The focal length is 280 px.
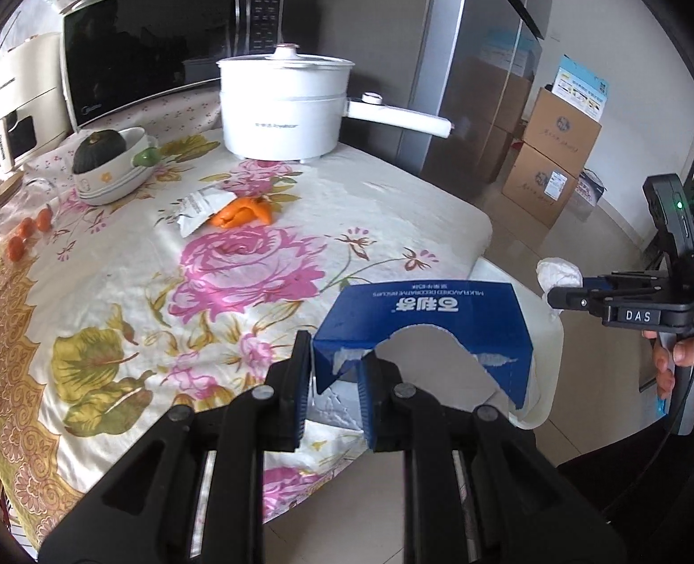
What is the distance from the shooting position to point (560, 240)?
1038mm

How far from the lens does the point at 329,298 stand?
0.848 ft

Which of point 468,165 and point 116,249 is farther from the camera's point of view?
point 468,165

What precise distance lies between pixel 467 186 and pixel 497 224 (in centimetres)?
22.4

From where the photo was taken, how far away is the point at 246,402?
71 mm

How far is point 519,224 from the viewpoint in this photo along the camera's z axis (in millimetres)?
1025

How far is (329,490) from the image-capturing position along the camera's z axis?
0.38m

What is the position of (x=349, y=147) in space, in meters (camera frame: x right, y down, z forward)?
(0.007, -0.266, 0.501)

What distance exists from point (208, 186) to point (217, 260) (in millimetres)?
158

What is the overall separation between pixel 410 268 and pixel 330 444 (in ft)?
0.65

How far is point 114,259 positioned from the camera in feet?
0.81

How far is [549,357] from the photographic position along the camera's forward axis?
0.33m

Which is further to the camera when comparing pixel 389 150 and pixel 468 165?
pixel 468 165

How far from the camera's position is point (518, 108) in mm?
817

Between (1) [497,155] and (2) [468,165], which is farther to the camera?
(1) [497,155]

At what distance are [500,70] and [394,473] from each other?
1002 mm

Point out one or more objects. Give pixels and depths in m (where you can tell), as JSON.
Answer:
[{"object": "wad", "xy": [559, 274], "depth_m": 0.185}, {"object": "dark green squash", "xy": [99, 151]}]

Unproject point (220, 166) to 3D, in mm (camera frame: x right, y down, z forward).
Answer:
(-213, -195, 398)
